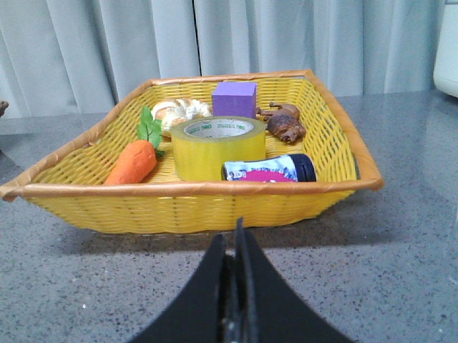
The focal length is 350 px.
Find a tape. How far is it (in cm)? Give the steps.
Position in the image: (204, 142)
Edge pixels: (174, 152), (264, 143)
Apparent span = √((264 − 174)² + (152 − 143)²) = 90 px
Actual span ≈ 10.1 cm
Depth = focal length × actual span / apparent span = 350 × 10.1 / 90 = 39.3 cm
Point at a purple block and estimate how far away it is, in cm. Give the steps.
Position in the image: (234, 98)
Edge pixels: (212, 98), (255, 100)
Apparent span = √((255 − 212)² + (100 − 98)²) = 43 px
Actual span ≈ 6.2 cm
Depth = focal length × actual span / apparent span = 350 × 6.2 / 43 = 50.5 cm
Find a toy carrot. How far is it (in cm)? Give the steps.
Position in the image: (137, 160)
Edge pixels: (126, 145), (156, 161)
Apparent span = √((156 − 126)² + (161 − 145)²) = 34 px
Actual span ≈ 3.9 cm
Depth = focal length × actual span / apparent span = 350 × 3.9 / 34 = 40.1 cm
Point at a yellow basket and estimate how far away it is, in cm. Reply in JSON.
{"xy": [333, 142], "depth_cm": 35.9}
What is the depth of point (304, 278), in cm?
25.1
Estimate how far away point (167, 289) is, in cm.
25.3
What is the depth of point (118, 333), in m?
0.221
